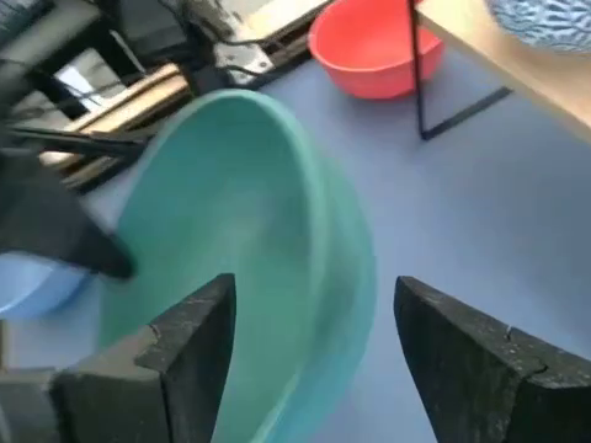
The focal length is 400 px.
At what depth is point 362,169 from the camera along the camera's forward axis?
44.6 centimetres

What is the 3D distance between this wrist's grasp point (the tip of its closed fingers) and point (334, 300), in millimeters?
8

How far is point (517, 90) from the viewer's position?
249mm

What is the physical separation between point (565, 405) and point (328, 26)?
0.476 metres

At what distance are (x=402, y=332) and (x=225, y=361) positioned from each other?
4.4 cm

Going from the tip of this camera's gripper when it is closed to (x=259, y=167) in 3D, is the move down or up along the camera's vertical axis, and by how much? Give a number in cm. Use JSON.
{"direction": "up", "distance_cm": 4.5}

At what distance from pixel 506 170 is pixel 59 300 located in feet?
1.676

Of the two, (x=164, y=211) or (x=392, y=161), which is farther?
(x=392, y=161)

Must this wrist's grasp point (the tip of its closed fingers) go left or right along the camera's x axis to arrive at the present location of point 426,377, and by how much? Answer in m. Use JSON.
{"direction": "right", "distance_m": 0.022}

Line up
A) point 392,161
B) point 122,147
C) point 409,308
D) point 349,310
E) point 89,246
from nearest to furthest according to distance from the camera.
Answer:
point 409,308
point 349,310
point 89,246
point 392,161
point 122,147

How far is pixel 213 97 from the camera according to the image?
0.583ft

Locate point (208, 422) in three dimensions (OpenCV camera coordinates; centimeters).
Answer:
(-1.8, 4.1, 7.9)

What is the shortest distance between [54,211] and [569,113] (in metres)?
0.272

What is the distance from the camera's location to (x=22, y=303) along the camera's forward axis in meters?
0.412

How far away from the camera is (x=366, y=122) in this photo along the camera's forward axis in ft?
1.581

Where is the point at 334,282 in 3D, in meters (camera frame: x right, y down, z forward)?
(0.011, 0.017, 0.114)

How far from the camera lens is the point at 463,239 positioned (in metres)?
0.367

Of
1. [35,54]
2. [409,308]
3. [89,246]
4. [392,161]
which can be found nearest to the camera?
[409,308]

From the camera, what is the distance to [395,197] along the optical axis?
1.354 feet

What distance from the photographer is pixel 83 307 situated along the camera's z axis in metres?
0.467

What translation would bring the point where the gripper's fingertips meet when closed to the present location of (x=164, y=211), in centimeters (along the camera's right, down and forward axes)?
(-7.9, -2.5, 10.6)

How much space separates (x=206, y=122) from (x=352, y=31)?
36.5 centimetres

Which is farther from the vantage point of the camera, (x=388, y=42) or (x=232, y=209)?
(x=388, y=42)

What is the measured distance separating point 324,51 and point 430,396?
432 millimetres

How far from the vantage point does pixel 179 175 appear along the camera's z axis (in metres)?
0.211

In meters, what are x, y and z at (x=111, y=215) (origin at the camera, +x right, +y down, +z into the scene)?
(-0.252, -0.008, 0.530)

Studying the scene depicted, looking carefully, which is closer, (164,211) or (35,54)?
(164,211)
